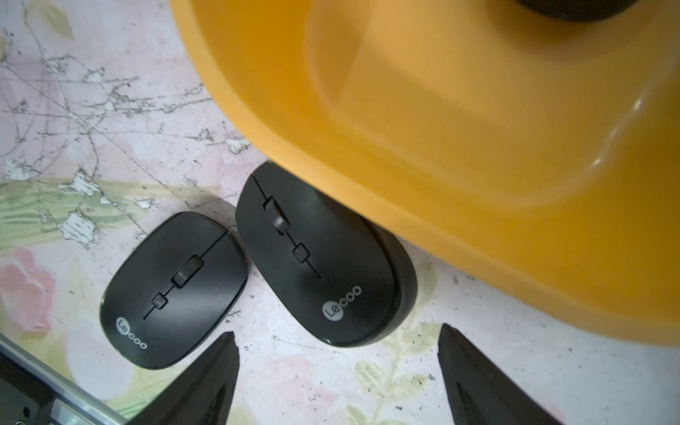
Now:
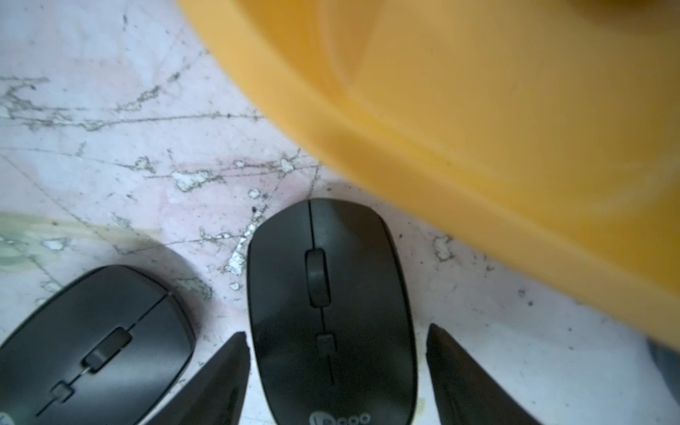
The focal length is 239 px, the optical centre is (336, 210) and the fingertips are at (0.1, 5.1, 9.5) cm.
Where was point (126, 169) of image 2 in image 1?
[192, 140]
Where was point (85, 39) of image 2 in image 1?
[163, 44]
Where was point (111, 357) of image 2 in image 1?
[191, 276]
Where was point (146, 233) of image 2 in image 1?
[208, 190]
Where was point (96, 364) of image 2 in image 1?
[181, 281]
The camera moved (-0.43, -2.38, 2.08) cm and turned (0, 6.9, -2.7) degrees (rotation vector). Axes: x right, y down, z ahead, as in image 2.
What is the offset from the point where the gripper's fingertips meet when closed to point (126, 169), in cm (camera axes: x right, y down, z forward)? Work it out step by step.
In image 1: (192, 140)
Lens distortion: small
With the camera's turn undone = (192, 140) rotated by (0, -6.9, 2.7) degrees = (153, 126)
Disparity in y = 126 − 169 = -43 px
Pixels from centre = 126 − 210 = -84 px
Depth = (focal length × move down − pixels from centre × move ahead) / disparity = (239 × (-2.38) − (-84) × 2.08) / (-43) = (-568.82 − (-174.72)) / (-43) = -394.1 / (-43) = 9.2 cm
Right of the camera = (x − centre x) × depth / focal length = (126 − 336) × 9.2 / 239 = -8.1 cm
Down from the camera = (y − centre y) × depth / focal length = (169 − 210) × 9.2 / 239 = -1.6 cm
From the fingertips = (right, down, depth) − fingertips = (-8.1, -1.6, 9.2) − (0.1, 5.1, 9.5) = (-8.2, -6.7, -0.3) cm
Would the fingertips close on that exact spot? no
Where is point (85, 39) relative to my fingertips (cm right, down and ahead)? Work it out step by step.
In image 1: (163, 44)
Lens distortion: small
With the camera's turn undone = (163, 44) rotated by (0, -6.9, 2.7) degrees = (124, 18)
Disparity in x = 124 − 85 = 39 px
Pixels from centre = 124 − 336 = -212 px
Depth = (focal length × move right − pixels from centre × move ahead) / disparity = (239 × (-0.43) − (-212) × 2.08) / 39 = (-102.77 − (-440.96)) / 39 = 338.19 / 39 = 8.7 cm
Right of the camera ≈ -9.2 cm
Down from the camera ≈ -5.8 cm
From the fingertips = (right, down, depth) − fingertips = (-9.2, -5.8, 8.7) − (0.1, 5.1, 9.5) = (-9.3, -10.9, -0.8) cm
Would the fingertips close on that exact spot? no
